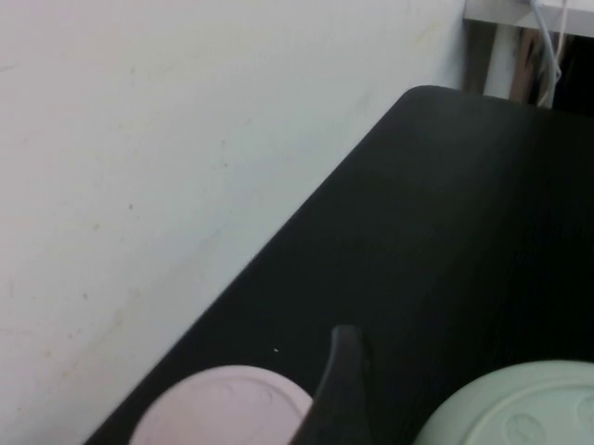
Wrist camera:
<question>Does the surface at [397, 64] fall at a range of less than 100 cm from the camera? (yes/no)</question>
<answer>Yes.</answer>
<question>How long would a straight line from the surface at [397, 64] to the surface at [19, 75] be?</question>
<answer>48.1 cm.</answer>
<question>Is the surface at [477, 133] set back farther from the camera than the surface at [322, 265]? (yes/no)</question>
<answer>Yes.</answer>
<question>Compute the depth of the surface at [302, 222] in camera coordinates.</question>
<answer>51.2 cm.</answer>
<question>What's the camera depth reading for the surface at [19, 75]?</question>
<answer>22.7 cm.</answer>
